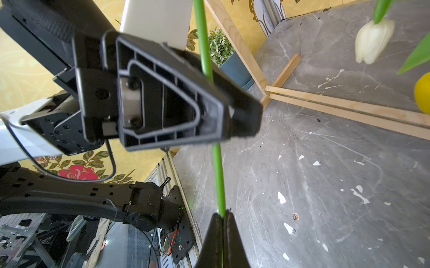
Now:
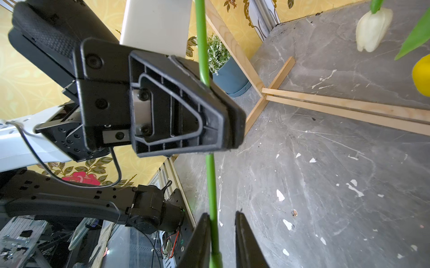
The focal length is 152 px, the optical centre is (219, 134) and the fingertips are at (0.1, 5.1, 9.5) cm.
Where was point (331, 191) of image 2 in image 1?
[335, 196]
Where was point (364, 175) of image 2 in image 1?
[370, 182]
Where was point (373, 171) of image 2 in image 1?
[380, 178]
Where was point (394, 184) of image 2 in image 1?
[401, 192]
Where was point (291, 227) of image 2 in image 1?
[291, 231]
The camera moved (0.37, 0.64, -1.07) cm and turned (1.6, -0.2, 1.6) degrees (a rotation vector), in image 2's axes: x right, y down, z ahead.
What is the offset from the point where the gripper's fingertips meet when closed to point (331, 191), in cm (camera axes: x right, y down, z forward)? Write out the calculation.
In image 1: (335, 196)
Lens distortion: small
Without the rotation = (335, 196) rotated by (-1.6, 0.2, -1.6) degrees = (339, 198)
Disparity in x = 339 - 331 = 8 px, too small to triangulate
Depth by eye ≈ 24.5 cm
Right of the camera ≈ 18.1 cm
Down from the camera ≈ 8.6 cm
From the fingertips = (right, down, depth) - fingertips = (18.1, 8.6, 24.5) - (0.1, 5.1, 9.5) = (18.0, 3.5, 15.0) cm
If I closed now, would that point be between the fingertips? no
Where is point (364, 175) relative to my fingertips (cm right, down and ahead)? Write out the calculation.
In image 1: (370, 182)
Lens distortion: small
Without the rotation = (370, 182) rotated by (-1.6, 0.2, -1.6) degrees = (374, 183)
Disparity in x = 374 - 364 = 10 px
Pixels from centre = 374 - 219 = 155 px
Depth = (focal length * move right - pixels from centre * move ahead) / disparity = (152 * 0.37 - 155 * (-1.07)) / 10 = (56.24 - (-165.85)) / 10 = 222.09 / 10 = 22.2 cm
Right of the camera ≈ 21.2 cm
Down from the camera ≈ 5.6 cm
From the fingertips = (right, down, depth) - fingertips = (21.2, 5.6, 22.2) - (0.1, 5.1, 9.5) = (21.1, 0.5, 12.7) cm
If I closed now, would that point be between the fingertips? no
